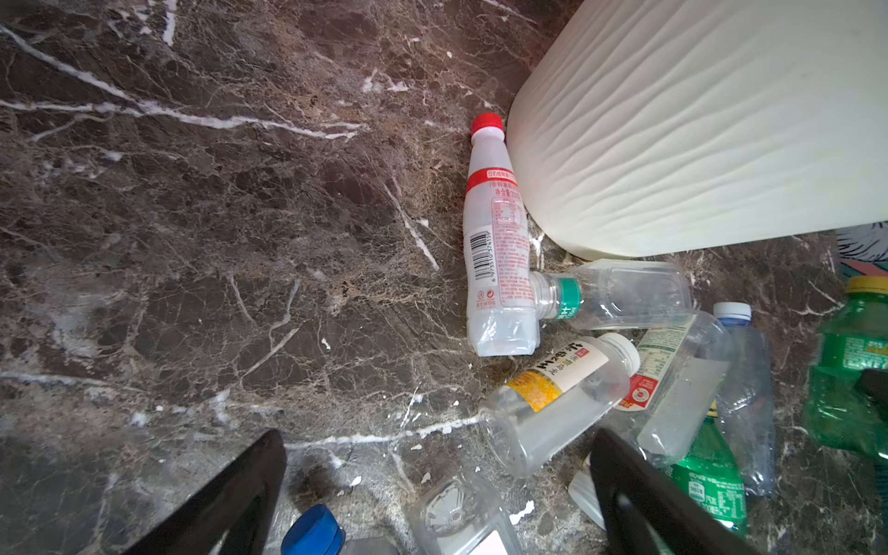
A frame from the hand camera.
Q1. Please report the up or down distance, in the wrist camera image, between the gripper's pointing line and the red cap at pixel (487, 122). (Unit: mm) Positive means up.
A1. 71

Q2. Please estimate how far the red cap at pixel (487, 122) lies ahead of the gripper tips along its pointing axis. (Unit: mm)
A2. 251

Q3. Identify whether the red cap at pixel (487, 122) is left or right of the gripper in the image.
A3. right

